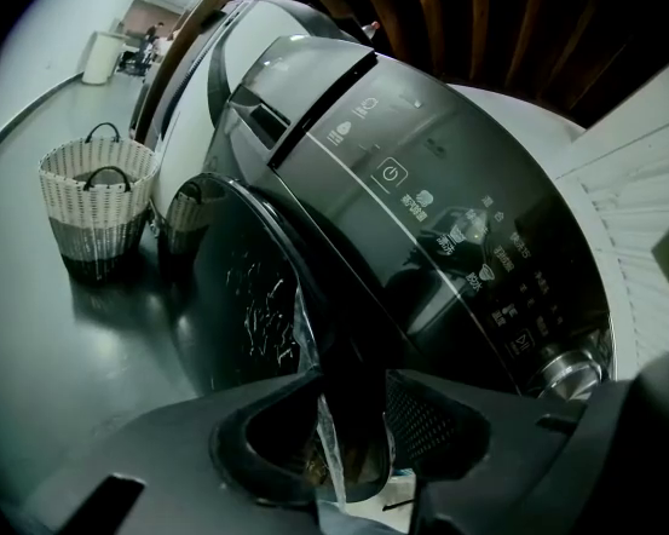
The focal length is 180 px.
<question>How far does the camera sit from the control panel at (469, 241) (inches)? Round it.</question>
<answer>The control panel at (469, 241) sits about 3in away.</answer>
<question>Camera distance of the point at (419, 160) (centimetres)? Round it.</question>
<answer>Looks like 10cm.</answer>
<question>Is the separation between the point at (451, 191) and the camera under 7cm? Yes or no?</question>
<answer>no</answer>
